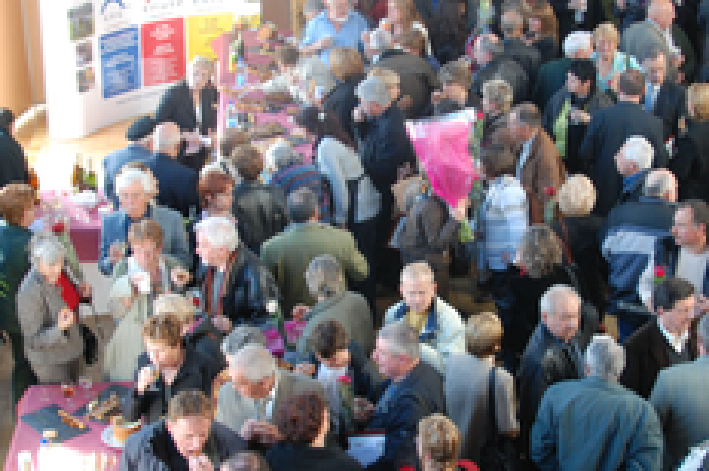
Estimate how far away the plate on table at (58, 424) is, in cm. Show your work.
Opposite edges: (20, 416), (88, 431)
Real span ≈ 32.2 cm
Apparent span = √((88 − 20)² + (431 − 416)²) = 70 px
Focal length ≈ 1160 px
Distance = focal length × real span ÷ apparent span = 1160 × 32.2 ÷ 70 = 533.6 cm
